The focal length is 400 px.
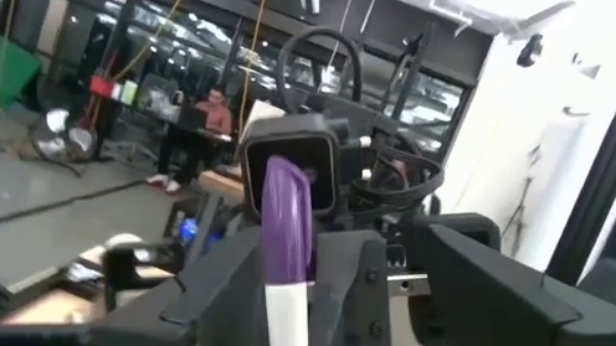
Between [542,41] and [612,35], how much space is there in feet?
1.958

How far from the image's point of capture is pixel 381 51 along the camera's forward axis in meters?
4.468

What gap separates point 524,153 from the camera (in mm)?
4020

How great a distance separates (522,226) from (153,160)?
4.142 m

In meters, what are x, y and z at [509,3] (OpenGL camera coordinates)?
(2.021, 1.702, -3.993)

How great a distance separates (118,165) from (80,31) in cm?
156.3

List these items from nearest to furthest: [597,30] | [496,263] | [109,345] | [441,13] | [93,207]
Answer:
[109,345], [496,263], [93,207], [597,30], [441,13]

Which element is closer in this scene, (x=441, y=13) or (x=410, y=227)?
(x=410, y=227)

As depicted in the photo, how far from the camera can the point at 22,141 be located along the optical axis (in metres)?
4.077

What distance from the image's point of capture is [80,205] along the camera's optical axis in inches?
131.63

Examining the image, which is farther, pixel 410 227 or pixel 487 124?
pixel 487 124

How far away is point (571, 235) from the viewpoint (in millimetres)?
583

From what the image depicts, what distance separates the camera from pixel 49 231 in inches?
107.67

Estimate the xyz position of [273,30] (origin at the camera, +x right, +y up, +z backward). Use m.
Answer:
(-0.379, 1.587, -4.485)

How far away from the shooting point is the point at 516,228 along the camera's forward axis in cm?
401.9

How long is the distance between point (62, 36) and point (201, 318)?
5.357 meters

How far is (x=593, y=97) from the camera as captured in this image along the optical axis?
364.7 centimetres

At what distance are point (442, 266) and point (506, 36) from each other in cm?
485.3

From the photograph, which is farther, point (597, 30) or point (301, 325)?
point (597, 30)

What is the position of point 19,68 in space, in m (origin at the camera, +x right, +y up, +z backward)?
(-3.147, 1.137, -4.369)

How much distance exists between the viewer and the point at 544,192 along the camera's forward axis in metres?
3.897

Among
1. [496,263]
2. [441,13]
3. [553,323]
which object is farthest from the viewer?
[441,13]

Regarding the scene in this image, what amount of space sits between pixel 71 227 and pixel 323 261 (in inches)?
128.74
